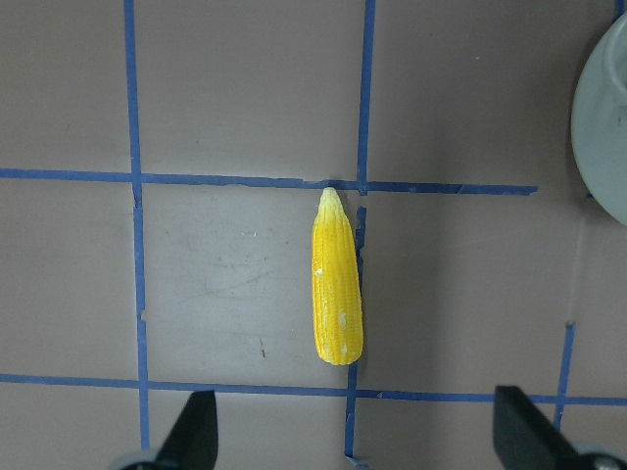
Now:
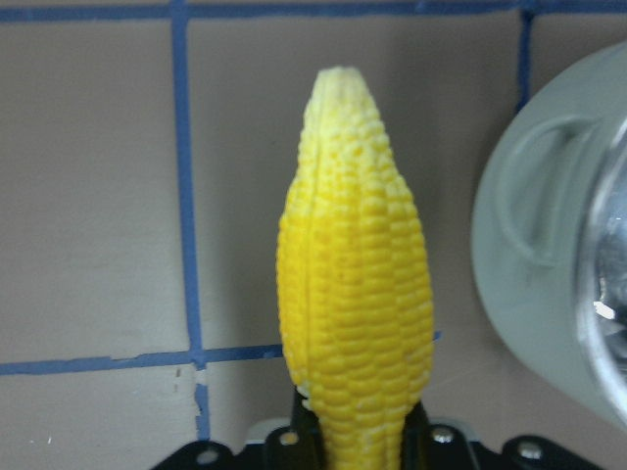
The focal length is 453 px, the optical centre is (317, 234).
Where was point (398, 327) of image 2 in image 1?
moved
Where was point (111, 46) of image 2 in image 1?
out of view
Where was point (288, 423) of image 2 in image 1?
on the gripper
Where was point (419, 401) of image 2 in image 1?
on the gripper
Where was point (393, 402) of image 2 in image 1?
moved
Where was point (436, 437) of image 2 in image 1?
on the gripper
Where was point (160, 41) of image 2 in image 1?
out of view
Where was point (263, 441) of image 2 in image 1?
on the gripper
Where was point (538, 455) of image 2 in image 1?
on the gripper
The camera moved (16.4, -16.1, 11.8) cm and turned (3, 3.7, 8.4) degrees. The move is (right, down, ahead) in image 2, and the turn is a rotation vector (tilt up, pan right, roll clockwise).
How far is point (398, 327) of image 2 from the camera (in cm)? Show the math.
Same point in image 1: it moved, so can't triangulate
Depth: about 12.3 cm
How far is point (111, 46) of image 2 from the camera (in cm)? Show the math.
Same point in image 1: out of view, so can't triangulate
Depth: about 32.7 cm
